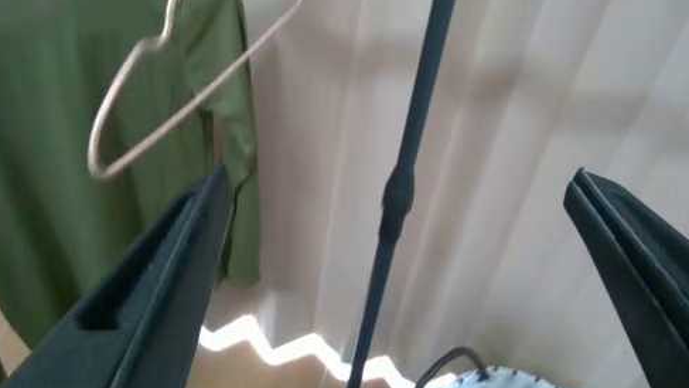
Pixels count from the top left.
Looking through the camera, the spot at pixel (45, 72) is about 55.7cm away.
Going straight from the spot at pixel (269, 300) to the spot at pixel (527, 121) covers 73.1cm.
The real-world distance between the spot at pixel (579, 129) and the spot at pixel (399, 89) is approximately 29.8cm.
